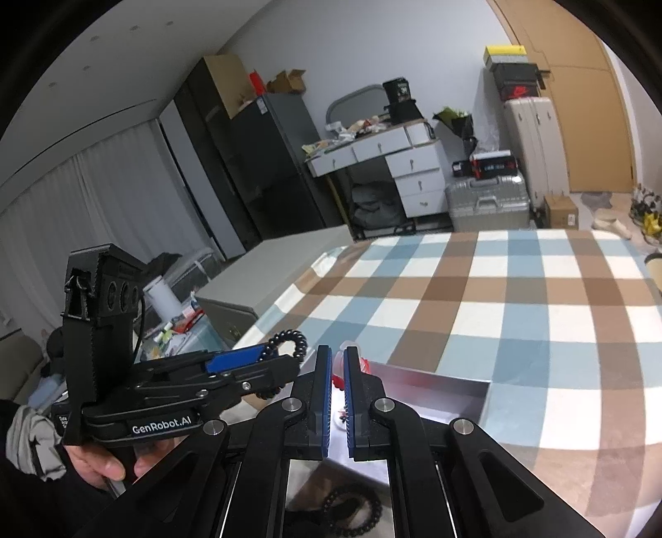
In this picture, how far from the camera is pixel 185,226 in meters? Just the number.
2.79

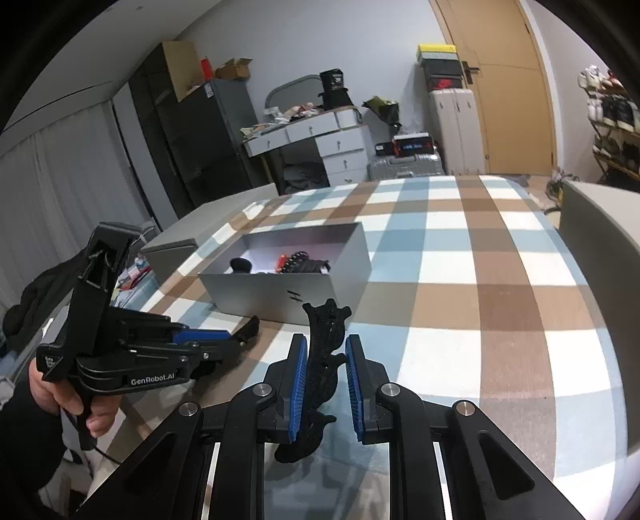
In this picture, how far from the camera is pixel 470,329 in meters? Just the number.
0.18

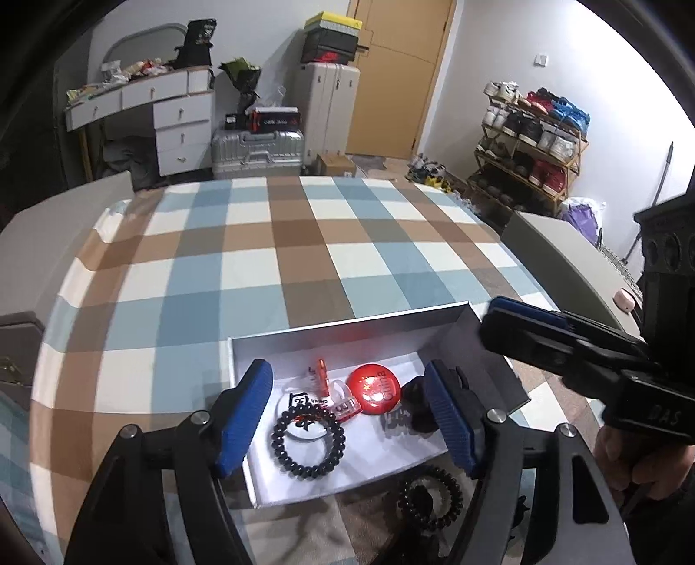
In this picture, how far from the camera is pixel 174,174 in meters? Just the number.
1.23

